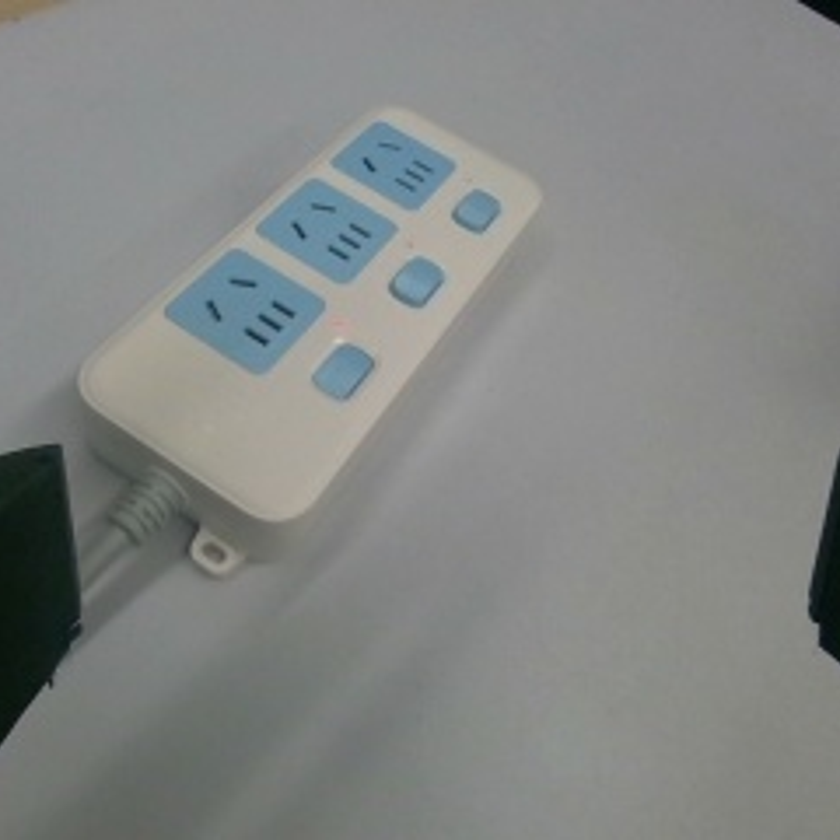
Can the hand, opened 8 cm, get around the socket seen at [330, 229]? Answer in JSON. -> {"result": true}
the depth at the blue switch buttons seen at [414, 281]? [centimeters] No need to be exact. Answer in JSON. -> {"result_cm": 23}
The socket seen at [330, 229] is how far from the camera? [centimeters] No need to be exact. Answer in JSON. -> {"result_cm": 24}
